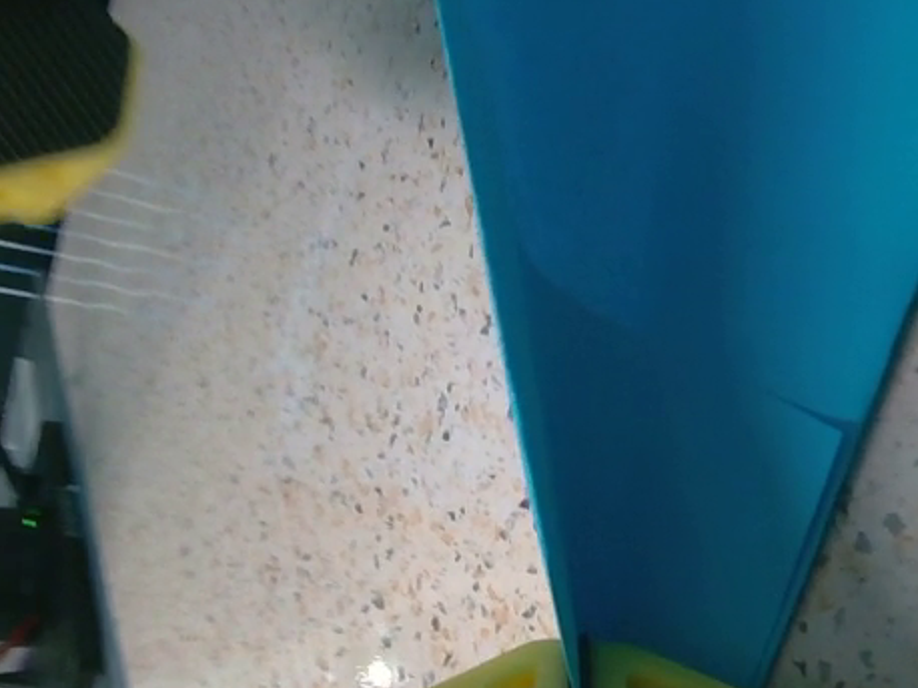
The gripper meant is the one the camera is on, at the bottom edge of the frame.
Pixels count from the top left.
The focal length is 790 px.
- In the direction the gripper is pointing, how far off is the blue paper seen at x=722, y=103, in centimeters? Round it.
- About 3 cm, forward only.
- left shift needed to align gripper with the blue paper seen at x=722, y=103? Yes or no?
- No.
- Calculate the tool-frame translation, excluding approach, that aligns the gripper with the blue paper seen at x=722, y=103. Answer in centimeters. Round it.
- It's 2 cm to the right and 6 cm up in the gripper's frame.
